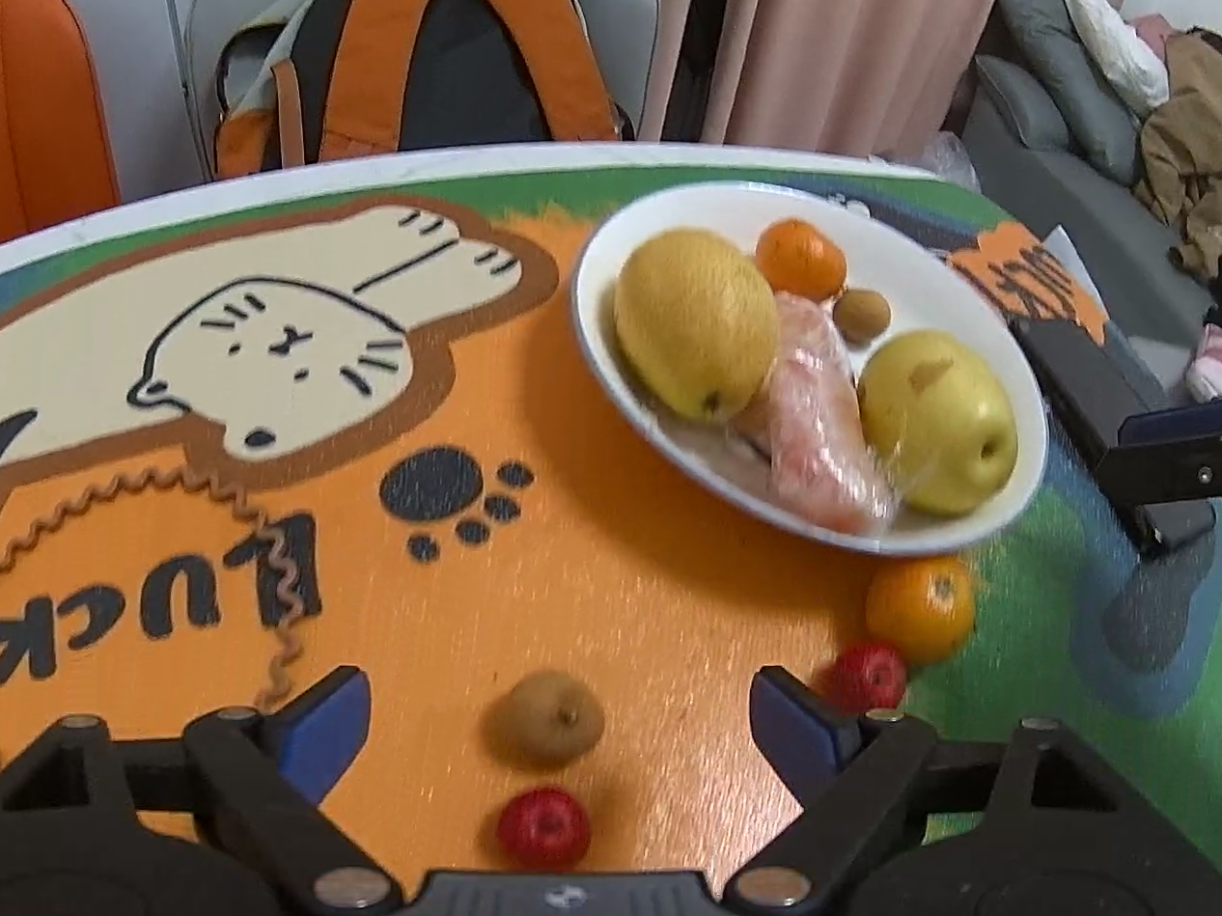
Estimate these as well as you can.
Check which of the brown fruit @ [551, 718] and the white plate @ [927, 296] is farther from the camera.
white plate
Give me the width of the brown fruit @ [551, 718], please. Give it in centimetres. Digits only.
2.7
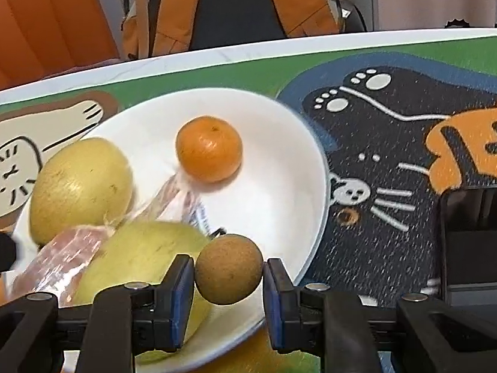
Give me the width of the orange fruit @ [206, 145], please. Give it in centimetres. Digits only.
4.2
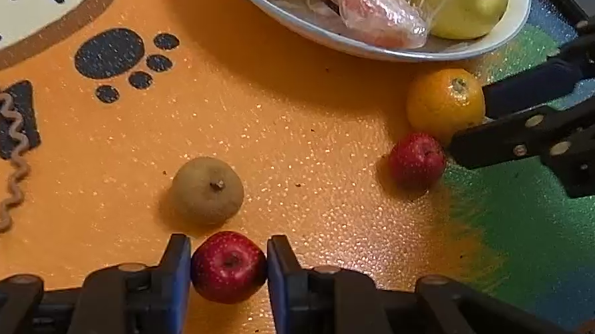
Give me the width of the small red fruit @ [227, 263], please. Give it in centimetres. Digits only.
2.4
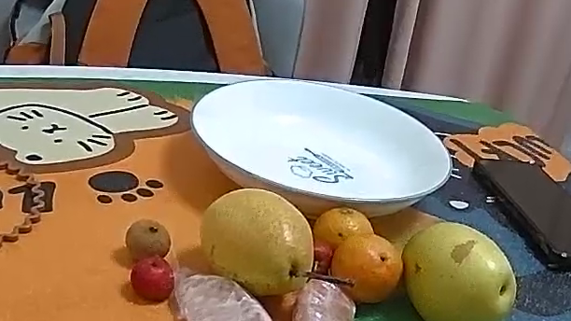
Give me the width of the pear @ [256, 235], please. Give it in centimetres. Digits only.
6.4
